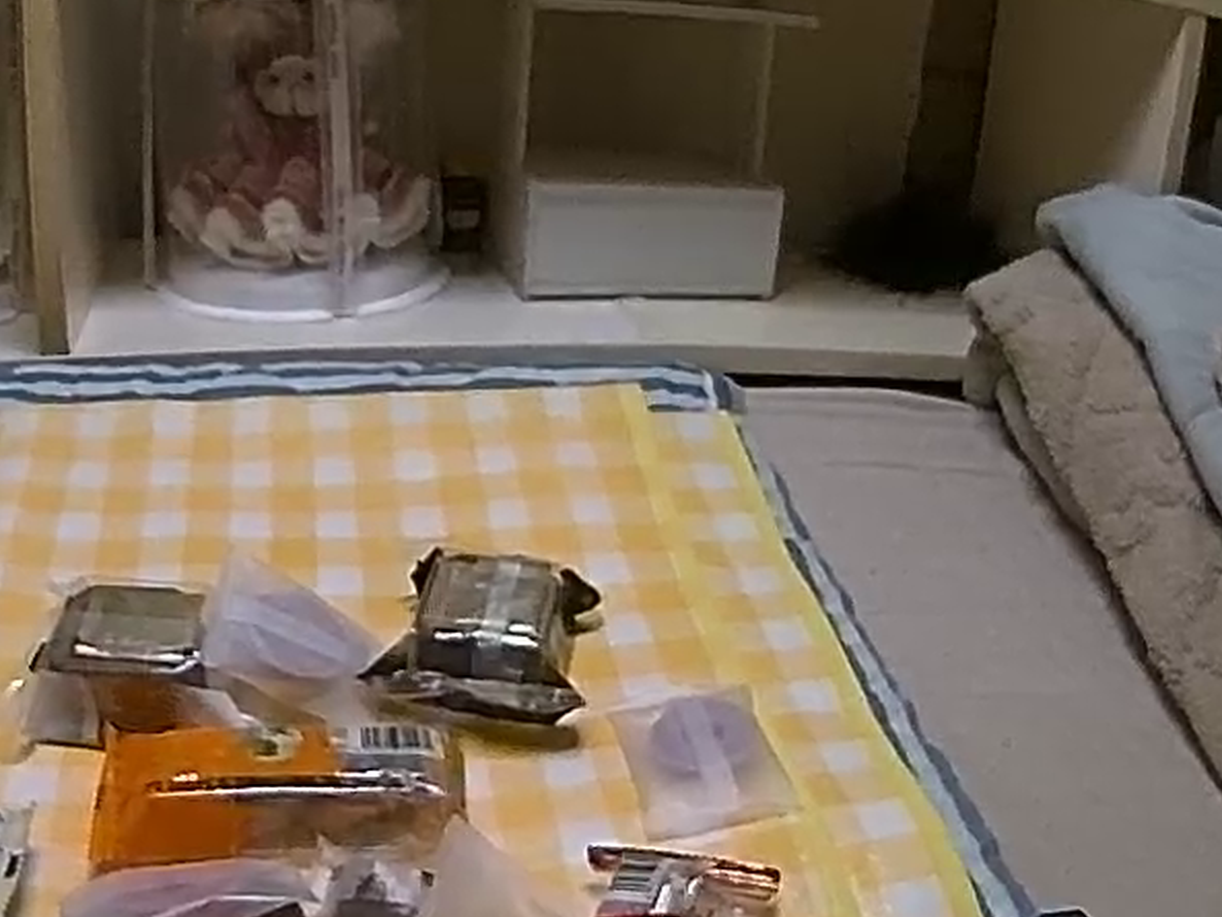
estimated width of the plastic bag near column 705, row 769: 5 centimeters.
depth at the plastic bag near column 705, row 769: 44 centimeters.
